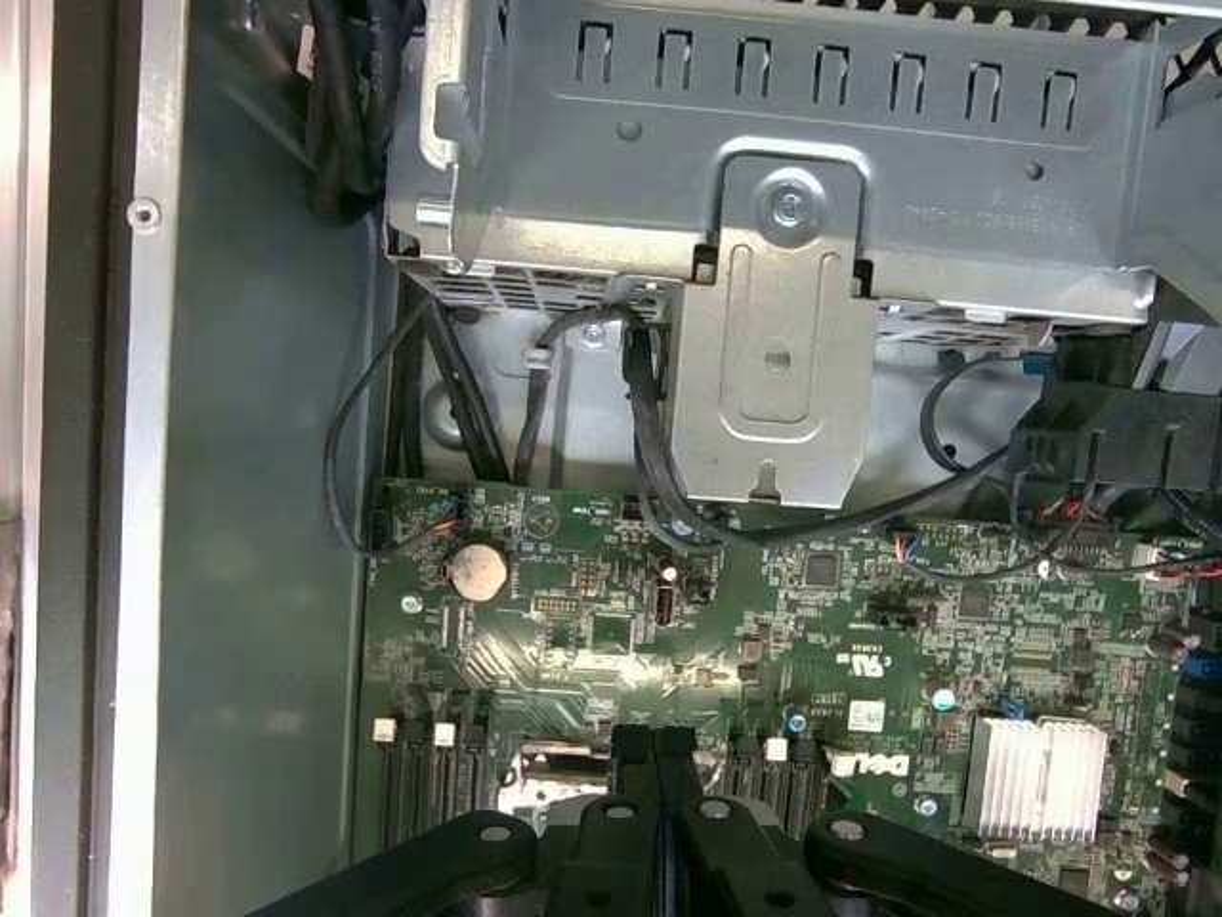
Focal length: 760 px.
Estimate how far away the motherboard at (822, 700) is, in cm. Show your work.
Physical size: about 30.3 cm
Edge pixels: (364, 665), (1169, 727)
Size in pixels = sqrt((1169 - 364)^2 + (727 - 665)^2) = 807 px
Distance = focal length * physical size / size in pixels = 760 * 30.3 / 807 = 28.5 cm
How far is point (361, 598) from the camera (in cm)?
27.1
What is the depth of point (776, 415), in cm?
18.7
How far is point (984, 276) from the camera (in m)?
0.189
